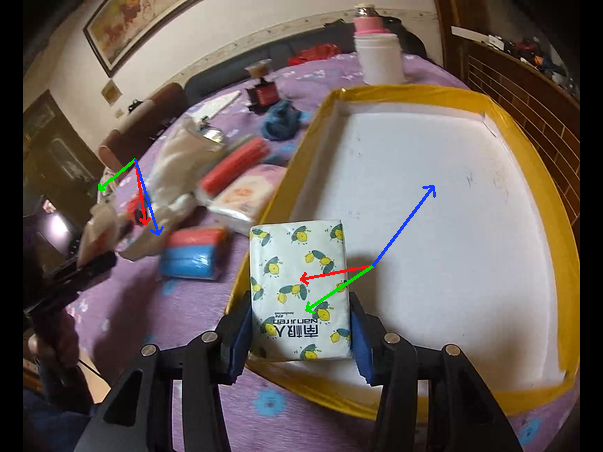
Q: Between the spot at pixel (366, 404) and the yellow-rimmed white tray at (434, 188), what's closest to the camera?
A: The spot at pixel (366, 404).
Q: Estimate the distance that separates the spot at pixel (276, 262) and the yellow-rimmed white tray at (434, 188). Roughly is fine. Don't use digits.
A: Fifteen centimetres.
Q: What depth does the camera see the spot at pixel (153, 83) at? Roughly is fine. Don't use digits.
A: One hundred thirty centimetres.
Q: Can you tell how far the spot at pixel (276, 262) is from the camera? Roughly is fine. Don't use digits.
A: Ten centimetres.
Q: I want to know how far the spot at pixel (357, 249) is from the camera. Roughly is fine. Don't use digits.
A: Fifteen centimetres.
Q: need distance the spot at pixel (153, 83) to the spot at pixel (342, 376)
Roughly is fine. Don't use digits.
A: Two hundred forty-nine centimetres.
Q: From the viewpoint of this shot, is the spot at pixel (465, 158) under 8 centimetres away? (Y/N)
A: N.
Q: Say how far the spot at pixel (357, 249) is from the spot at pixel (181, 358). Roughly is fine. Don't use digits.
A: Thirteen centimetres.
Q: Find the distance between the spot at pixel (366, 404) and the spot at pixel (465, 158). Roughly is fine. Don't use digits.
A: Twenty-three centimetres.
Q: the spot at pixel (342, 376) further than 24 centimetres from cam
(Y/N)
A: N.
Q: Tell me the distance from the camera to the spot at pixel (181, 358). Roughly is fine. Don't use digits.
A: Six centimetres.
